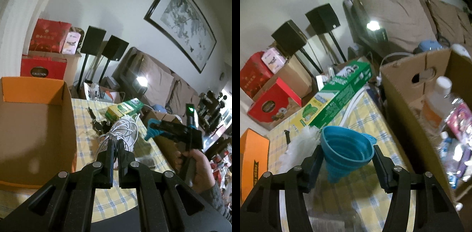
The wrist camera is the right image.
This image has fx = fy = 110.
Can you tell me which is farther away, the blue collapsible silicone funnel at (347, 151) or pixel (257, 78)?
pixel (257, 78)
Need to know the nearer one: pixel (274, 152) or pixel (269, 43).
pixel (274, 152)
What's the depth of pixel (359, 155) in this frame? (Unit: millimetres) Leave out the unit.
126
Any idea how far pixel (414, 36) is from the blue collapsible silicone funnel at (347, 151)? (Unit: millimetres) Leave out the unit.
821
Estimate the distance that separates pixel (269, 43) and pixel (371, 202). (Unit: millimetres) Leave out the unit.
1156
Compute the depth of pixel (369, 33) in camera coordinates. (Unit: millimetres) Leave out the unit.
458
